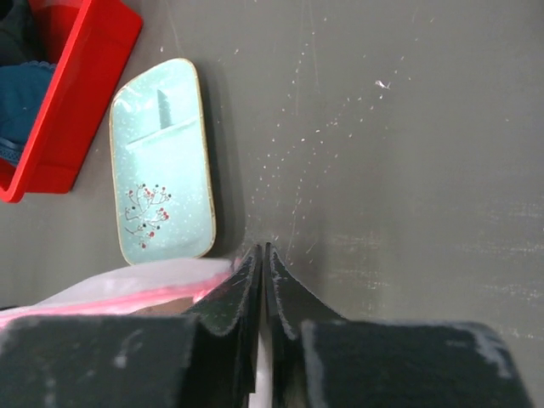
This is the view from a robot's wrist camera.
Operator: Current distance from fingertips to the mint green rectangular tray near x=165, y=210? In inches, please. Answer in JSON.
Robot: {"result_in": 9.9}
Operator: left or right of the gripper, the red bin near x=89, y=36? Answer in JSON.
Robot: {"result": "left"}
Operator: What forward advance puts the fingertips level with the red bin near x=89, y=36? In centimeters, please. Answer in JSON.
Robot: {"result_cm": 30.6}
